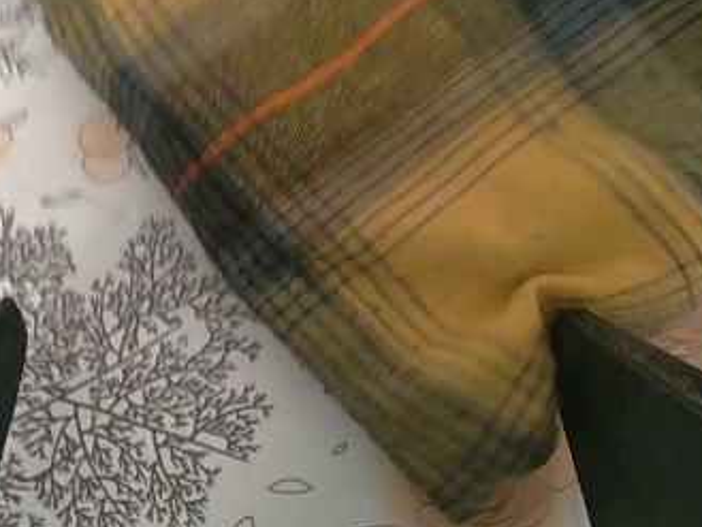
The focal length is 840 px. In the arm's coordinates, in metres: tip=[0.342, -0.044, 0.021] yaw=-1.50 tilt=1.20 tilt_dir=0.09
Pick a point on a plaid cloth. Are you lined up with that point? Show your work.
Plaid cloth: pixel (491, 24)
Going straight down, the gripper lands at: (284, 330)
Error right in the picture: about 0.037 m
Error up in the picture: about 0.051 m
Picture right, in the arm's axes = (cos(yaw), sin(yaw)) = (cos(-1.50), sin(-1.50)) = (0.071, -0.997)
Picture up, in the arm's axes = (-sin(yaw), cos(yaw)) = (0.997, 0.071)
Move = error right * picture right + error up * picture up = 0.037 * (0.071, -0.997) + 0.051 * (0.997, 0.071) = (0.053, -0.033) m
Goal = tip + move = (0.342, -0.044) + (0.053, -0.033) = (0.395, -0.077) m
Length of the move = sqrt(0.053^2 + (-0.033)^2) = 0.062 m
Lined up (within 0.02 m)? 0.062 >= 0.02, so no
